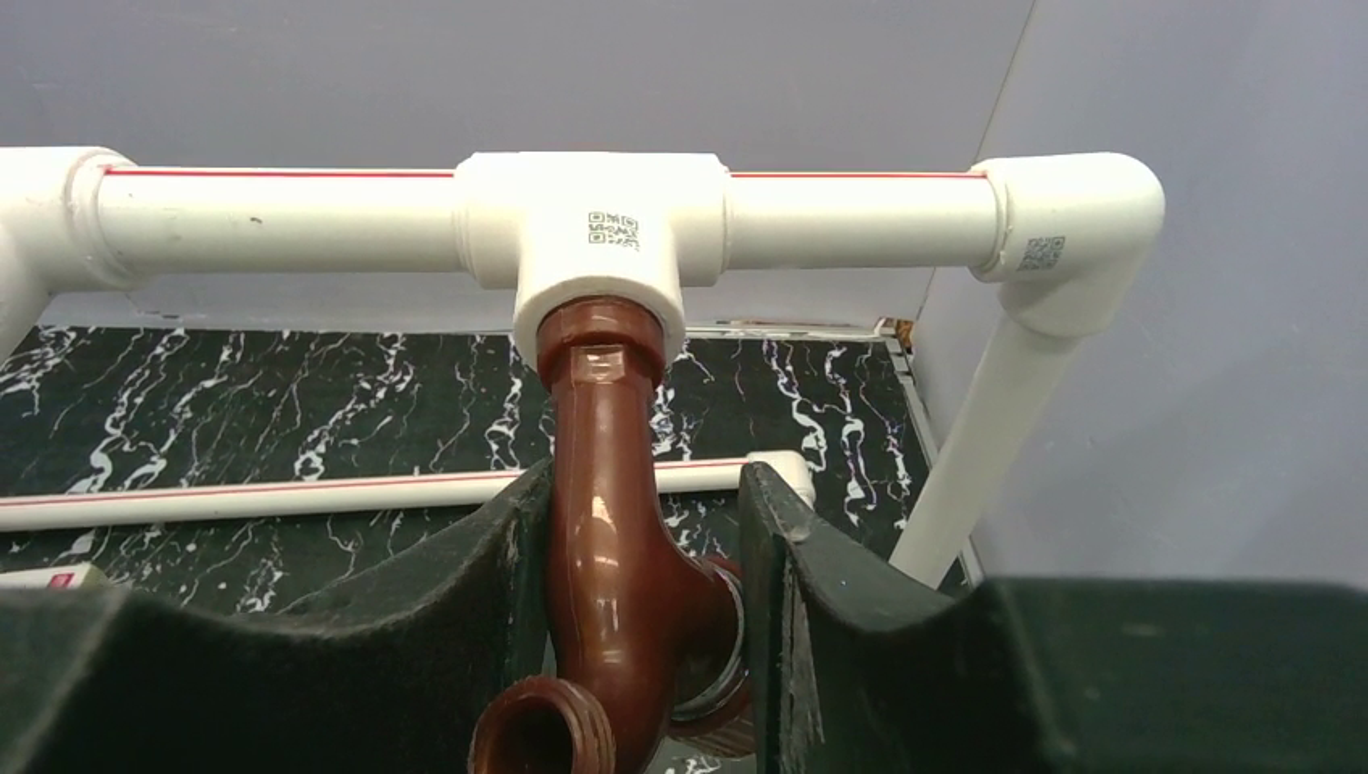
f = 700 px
Reading the photo as a north-up map, which of the white fitting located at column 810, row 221 or the dark reddish-brown faucet would you reach first when walking in from its southern edge?
(1) the white fitting
(2) the dark reddish-brown faucet
2
Cropping away the lower part of the picture bit by bit, which of the dark reddish-brown faucet or the white fitting is the last to remain?
(1) the dark reddish-brown faucet
(2) the white fitting
2
